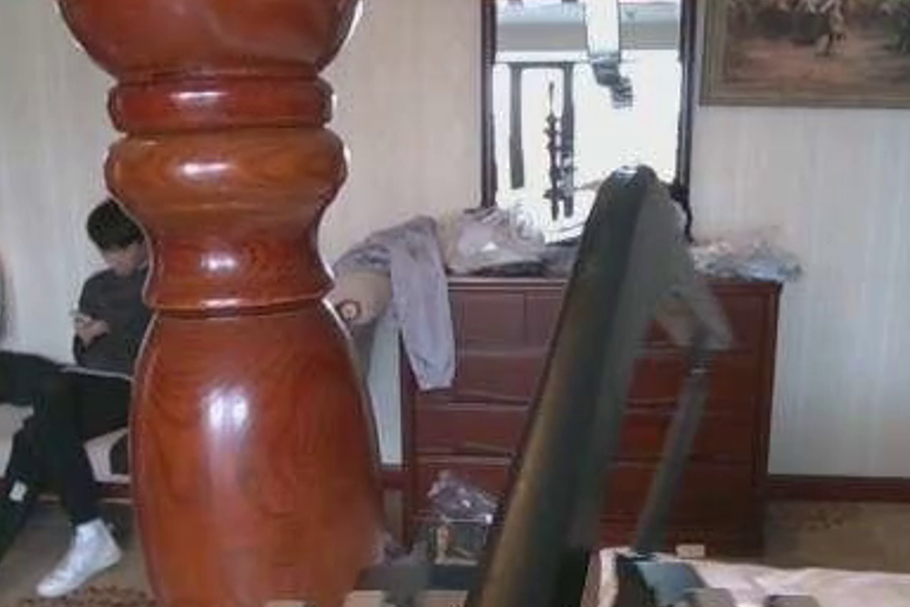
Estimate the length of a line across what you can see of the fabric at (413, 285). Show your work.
Physical span ~ 42.7 cm
Edge pixels: (376, 234), (454, 341)
Span in the image = sqrt((454 - 376)**2 + (341 - 234)**2) = 132 px
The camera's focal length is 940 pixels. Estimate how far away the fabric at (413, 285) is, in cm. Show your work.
Depth = focal length * physical span / span in the image = 940 * 42.7 / 132 = 304.1 cm
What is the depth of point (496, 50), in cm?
311.6
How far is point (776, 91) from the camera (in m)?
3.101
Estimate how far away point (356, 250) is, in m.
2.956
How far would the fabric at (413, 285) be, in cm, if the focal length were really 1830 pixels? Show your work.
Depth = focal length * physical span / span in the image = 1830 * 42.7 / 132 = 592.0 cm
